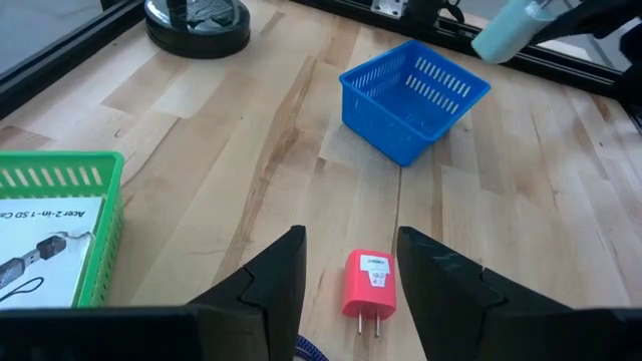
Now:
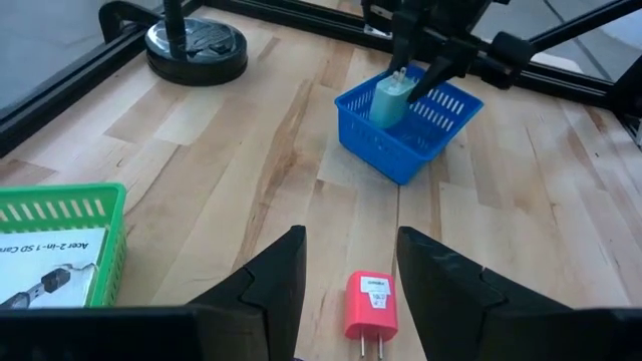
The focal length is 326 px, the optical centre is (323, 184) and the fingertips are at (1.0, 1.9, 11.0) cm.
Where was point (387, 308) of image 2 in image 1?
[386, 286]
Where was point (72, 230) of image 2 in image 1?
[68, 198]
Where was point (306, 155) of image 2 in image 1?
[308, 133]
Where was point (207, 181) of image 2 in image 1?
[206, 154]
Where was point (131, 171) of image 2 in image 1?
[130, 142]
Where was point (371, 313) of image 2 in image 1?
[370, 291]
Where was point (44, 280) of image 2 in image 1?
[40, 246]
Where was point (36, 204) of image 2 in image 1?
[31, 170]
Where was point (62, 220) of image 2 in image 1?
[58, 187]
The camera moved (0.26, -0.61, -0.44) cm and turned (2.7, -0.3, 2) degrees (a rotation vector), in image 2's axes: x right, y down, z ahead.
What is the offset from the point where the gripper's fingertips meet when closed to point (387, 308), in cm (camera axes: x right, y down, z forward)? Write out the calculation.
In image 1: (386, 286)
Lens distortion: small
With the camera's turn undone = (386, 286) rotated by (-2.7, 0.3, -2) degrees = (393, 301)
Disparity in y = 301 - 308 = -7 px, too small to triangulate
Depth by eye ~ 21.5 cm
Right of the camera = (x - centre x) * depth / focal length = (387 - 323) * 21.5 / 326 = 4.2 cm
Down from the camera = (y - centre y) * depth / focal length = (308 - 184) * 21.5 / 326 = 8.2 cm
Offset = (right, down, depth) - fingertips = (4.2, 8.2, 21.5) - (1.0, 1.9, 11.0) = (3.2, 6.3, 10.5) cm
Would the fingertips close on that exact spot? no
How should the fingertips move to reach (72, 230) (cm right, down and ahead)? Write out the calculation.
In image 1: (68, 198)
Lens distortion: small
With the camera's turn undone = (68, 198) rotated by (-2.7, 0.3, -2) degrees = (71, 222)
Disparity in y = 222 - 230 = -8 px, too small to triangulate
Depth by eye ~ 22.0 cm
Right of the camera ~ -17.2 cm
Down from the camera ~ 3.2 cm
Offset = (right, down, depth) - fingertips = (-17.2, 3.2, 22.0) - (1.0, 1.9, 11.0) = (-18.2, 1.3, 11.0) cm
Would the fingertips close on that exact spot? no
